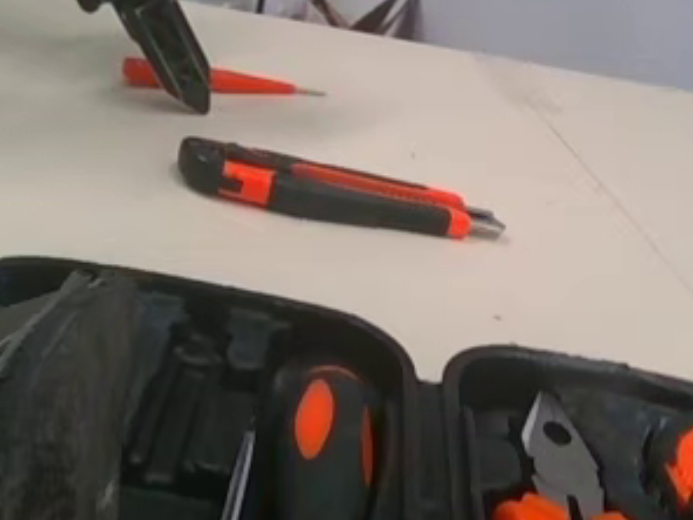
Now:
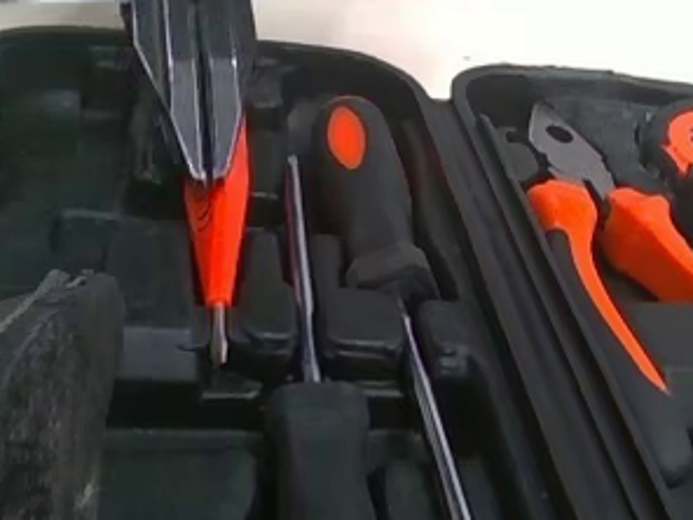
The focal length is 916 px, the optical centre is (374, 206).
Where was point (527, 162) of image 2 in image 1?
[508, 469]
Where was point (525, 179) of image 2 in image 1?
[500, 490]
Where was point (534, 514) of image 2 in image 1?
out of view
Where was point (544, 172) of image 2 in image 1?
[525, 482]
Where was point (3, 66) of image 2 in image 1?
out of view
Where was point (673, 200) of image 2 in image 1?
out of view
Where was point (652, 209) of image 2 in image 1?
out of view
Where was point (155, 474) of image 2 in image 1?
out of view
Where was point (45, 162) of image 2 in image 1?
hidden
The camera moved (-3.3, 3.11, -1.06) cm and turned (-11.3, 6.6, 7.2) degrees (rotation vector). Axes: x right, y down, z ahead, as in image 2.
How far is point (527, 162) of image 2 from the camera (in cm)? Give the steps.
Same point in image 1: (508, 469)
Lens distortion: small
Without the rotation = (508, 469) rotated by (11.3, -6.6, -7.2) degrees = (418, 269)
Shift in x = 418 − 527 = -109 px
Pixels from centre = 418 − 374 = 44 px
Depth = (focal length × move right − pixels from centre × move ahead) / shift = (916 × (-3.3) − 44 × (-1.06)) / (-109) = (-3022.8 − (-46.64)) / (-109) = -2976.16 / (-109) = 27.3 cm
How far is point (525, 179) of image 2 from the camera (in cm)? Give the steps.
Same point in image 1: (500, 490)
Lens distortion: small
Without the rotation = (500, 490) rotated by (11.3, -6.6, -7.2) degrees = (413, 289)
Shift in x = 413 − 525 = -112 px
Pixels from centre = 413 − 374 = 39 px
Depth = (focal length × move right − pixels from centre × move ahead) / shift = (916 × (-3.3) − 39 × (-1.06)) / (-112) = (-3022.8 − (-41.34)) / (-112) = -2981.46 / (-112) = 26.6 cm
